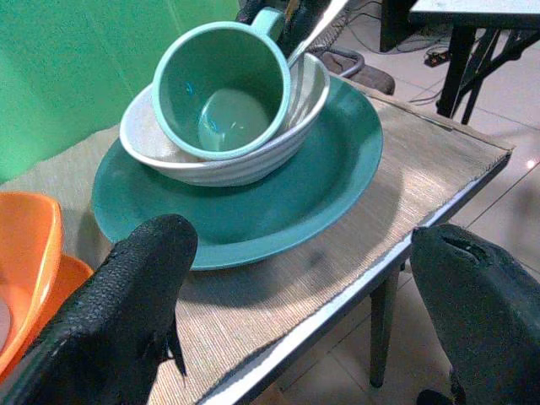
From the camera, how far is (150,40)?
0.363 metres

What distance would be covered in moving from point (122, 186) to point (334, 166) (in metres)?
0.165

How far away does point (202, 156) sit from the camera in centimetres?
20.3

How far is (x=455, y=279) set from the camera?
7.9 centimetres

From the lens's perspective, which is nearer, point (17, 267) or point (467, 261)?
point (467, 261)

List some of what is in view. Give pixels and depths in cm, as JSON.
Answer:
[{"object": "thin metal utensil handle", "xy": [314, 34], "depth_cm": 23.3}, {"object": "teal plate", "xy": [279, 202], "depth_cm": 25.2}]

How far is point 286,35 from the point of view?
0.231 meters

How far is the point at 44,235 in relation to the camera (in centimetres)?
21.6

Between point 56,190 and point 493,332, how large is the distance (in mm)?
367

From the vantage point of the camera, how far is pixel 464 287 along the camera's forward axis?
0.075m

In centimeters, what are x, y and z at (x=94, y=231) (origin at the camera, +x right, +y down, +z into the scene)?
(-14.5, 2.3, 27.8)

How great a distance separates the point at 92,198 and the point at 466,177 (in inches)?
10.79

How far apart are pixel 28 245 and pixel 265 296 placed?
0.163 meters

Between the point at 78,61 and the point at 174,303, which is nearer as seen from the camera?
the point at 174,303

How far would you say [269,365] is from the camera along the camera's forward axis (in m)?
0.187

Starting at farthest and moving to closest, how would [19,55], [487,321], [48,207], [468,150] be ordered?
1. [19,55]
2. [468,150]
3. [48,207]
4. [487,321]

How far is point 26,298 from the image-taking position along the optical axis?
0.756 feet

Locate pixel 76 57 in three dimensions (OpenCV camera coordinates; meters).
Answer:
(-0.192, -0.144, 0.333)
